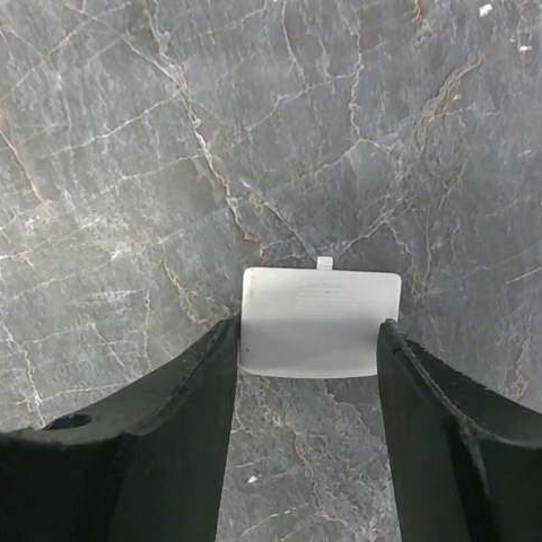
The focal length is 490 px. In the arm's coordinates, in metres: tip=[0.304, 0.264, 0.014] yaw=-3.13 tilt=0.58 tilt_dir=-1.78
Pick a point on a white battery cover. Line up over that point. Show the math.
White battery cover: pixel (321, 305)
Going straight down, the gripper lands at: (305, 325)
Gap right in the picture: about 0.005 m
Gap up in the picture: about 0.006 m
Picture right, in the arm's axes = (cos(yaw), sin(yaw)) = (cos(-3.13), sin(-3.13)) = (-1.000, -0.012)
Picture up, in the arm's axes = (-sin(yaw), cos(yaw)) = (0.012, -1.000)
Move = gap right * picture right + gap up * picture up = 0.005 * (-1.000, -0.012) + 0.006 * (0.012, -1.000) = (-0.005, -0.006) m
New position = tip + move = (0.304, 0.264) + (-0.005, -0.006) = (0.299, 0.258) m
Distance to move = sqrt((-0.005)^2 + (-0.006)^2) = 0.008 m
Lined up before moving (within 0.02 m)? 0.008 < 0.02, so yes
